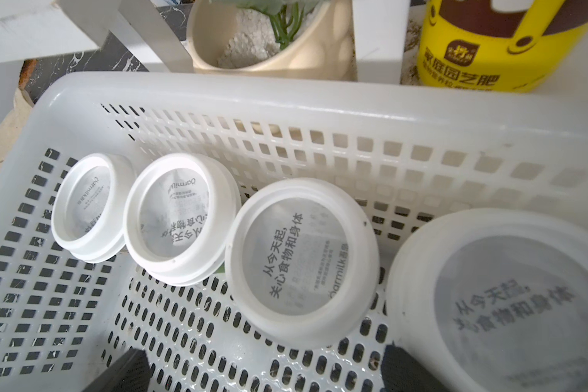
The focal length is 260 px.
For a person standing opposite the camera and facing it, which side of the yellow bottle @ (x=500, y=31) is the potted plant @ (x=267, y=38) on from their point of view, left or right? Right
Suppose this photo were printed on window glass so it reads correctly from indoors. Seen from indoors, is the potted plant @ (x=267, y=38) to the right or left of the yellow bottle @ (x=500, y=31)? Left
